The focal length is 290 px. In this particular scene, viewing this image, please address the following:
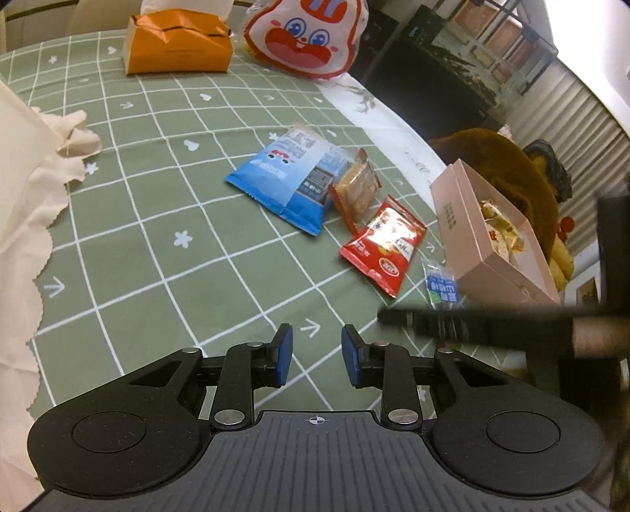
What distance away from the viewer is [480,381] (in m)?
0.072

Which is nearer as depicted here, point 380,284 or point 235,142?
point 380,284

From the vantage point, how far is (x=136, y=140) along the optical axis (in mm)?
225

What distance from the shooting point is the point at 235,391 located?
0.071 metres

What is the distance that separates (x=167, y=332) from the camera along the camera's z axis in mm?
159

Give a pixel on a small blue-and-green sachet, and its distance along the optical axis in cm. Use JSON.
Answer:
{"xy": [440, 285], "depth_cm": 29.6}

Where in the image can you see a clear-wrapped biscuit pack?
(354, 189)

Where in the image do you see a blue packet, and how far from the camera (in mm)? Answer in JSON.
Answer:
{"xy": [284, 177], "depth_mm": 260}

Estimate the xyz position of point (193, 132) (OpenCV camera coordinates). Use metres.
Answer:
(-0.124, -0.128, 0.262)

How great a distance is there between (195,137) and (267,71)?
25.4 centimetres

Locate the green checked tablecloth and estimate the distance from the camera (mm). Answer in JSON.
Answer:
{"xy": [157, 244], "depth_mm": 186}

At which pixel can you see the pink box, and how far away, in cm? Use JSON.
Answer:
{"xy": [472, 236], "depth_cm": 30.1}

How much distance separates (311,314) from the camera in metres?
0.213

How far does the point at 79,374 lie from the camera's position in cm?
11.8

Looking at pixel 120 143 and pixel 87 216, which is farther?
pixel 120 143

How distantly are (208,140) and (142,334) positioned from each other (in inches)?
7.82

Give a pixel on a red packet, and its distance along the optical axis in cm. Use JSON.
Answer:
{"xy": [384, 244], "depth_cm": 27.8}

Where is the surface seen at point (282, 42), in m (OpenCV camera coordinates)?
(-0.056, -0.367, 0.401)

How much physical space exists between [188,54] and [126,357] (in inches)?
14.65

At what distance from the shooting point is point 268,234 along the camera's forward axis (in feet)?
0.774

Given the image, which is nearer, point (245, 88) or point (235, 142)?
point (235, 142)

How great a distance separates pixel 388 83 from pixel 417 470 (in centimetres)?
245.8

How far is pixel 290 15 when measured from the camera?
1.186 feet
